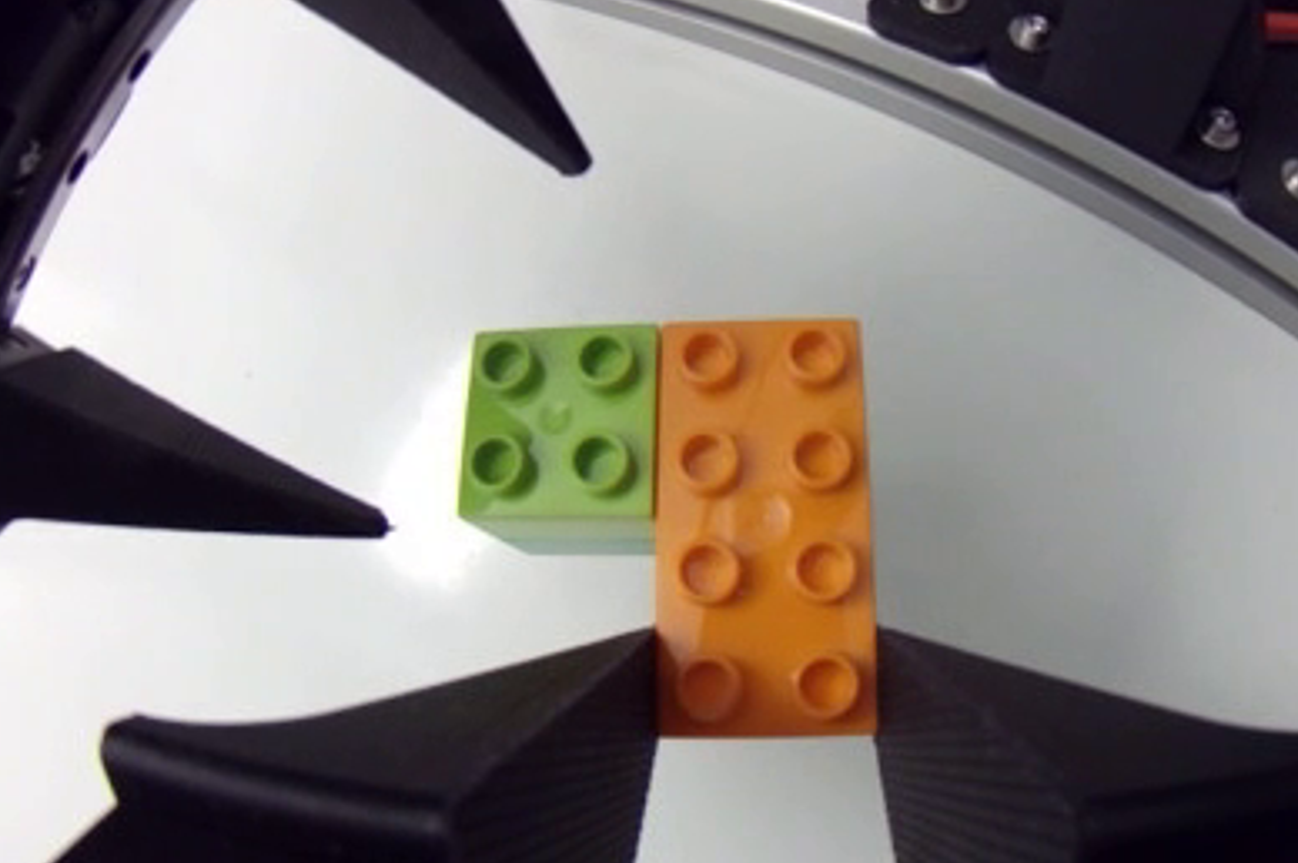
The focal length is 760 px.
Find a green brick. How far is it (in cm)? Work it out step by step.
Position in the image: (563, 382)
Endpoints: (466, 438), (654, 438)
Apparent size = 654 − 466 = 188 px
Real size ≈ 3.0 cm
Distance from the camera = focal length × real size ÷ apparent size = 760 × 3.0 ÷ 188 = 12.1 cm
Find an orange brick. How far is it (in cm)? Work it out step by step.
Position in the image: (764, 473)
Endpoints: (766, 322), (766, 734)
Apparent size = 734 − 322 = 412 px
Real size ≈ 6.3 cm
Distance from the camera = focal length × real size ÷ apparent size = 760 × 6.3 ÷ 412 = 11.6 cm
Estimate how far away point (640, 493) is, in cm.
11.4
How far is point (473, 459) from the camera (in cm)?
11.4
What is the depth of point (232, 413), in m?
0.26
